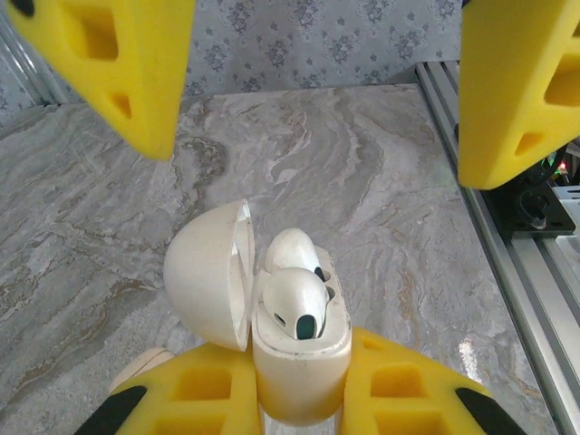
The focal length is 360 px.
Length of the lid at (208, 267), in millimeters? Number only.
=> 26
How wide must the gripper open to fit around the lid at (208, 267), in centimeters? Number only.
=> 1.8
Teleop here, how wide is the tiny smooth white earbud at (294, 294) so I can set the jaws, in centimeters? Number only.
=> 1.2
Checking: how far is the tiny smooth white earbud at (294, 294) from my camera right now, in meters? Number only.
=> 0.068
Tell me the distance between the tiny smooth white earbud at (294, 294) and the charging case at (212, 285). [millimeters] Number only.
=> 16
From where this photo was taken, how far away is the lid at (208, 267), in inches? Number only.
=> 2.6
